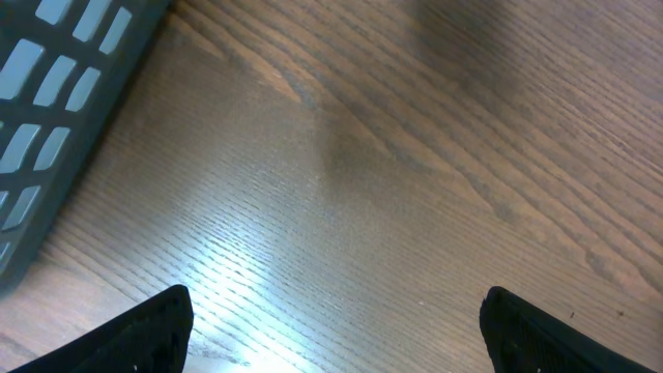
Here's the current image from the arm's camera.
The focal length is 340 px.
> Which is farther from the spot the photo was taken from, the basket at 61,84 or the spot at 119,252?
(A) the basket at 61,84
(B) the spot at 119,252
(B)
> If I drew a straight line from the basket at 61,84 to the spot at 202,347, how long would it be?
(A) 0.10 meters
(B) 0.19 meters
(B)
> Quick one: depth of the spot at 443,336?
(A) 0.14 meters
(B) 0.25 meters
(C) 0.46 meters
(B)
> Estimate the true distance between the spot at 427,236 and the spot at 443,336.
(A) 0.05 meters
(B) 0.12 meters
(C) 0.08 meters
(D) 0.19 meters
(C)
